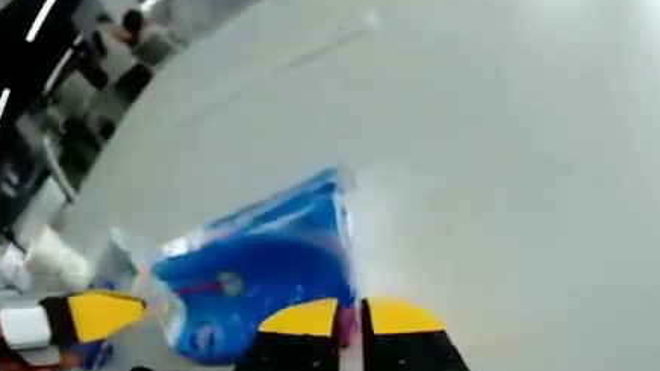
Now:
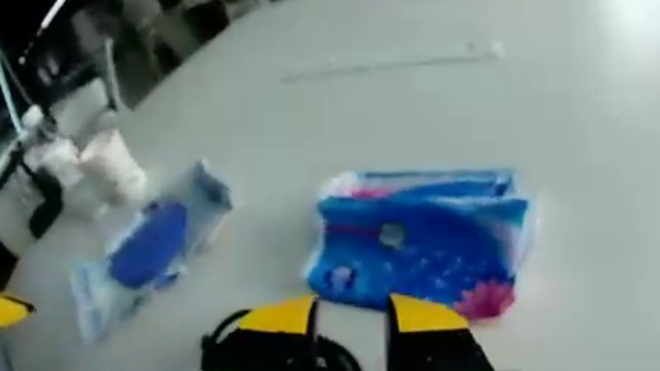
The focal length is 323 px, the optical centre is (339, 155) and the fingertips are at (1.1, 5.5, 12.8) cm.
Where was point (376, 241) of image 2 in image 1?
[221, 292]
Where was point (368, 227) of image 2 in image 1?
[210, 280]
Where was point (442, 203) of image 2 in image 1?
[260, 232]
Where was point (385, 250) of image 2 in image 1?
[231, 299]
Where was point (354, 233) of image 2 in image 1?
[202, 290]
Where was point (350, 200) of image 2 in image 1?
[184, 258]
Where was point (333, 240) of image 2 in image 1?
[193, 296]
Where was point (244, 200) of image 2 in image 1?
[149, 263]
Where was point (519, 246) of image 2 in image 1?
[349, 252]
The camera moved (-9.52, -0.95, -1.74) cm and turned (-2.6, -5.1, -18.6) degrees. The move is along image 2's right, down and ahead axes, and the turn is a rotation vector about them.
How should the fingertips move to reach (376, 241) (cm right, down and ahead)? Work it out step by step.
Match in image 1: (221, 292)
Lens distortion: too large to triangulate
Estimated depth ≈ 20.0 cm
Right of the camera ≈ 2.3 cm
Down from the camera ≈ 5.5 cm
From the fingertips = (right, down, depth) - fingertips = (2.3, 5.5, 20.0) - (1.1, 5.5, 12.8) = (1.2, 0.0, 7.2) cm
Would closing now pinch that exact spot? no
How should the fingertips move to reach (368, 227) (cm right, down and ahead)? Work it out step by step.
Match in image 1: (210, 280)
Lens distortion: too large to triangulate
Estimated depth ≈ 20.1 cm
Right of the camera = (x - centre x) * depth / focal length = (368 - 339) * 20.1 / 323 = 1.8 cm
Down from the camera = (y - centre y) * depth / focal length = (227 - 155) * 20.1 / 323 = 4.5 cm
From the fingertips = (right, down, depth) - fingertips = (1.8, 4.5, 20.1) - (1.1, 5.5, 12.8) = (0.7, -1.0, 7.3) cm
Would closing now pinch that exact spot? no
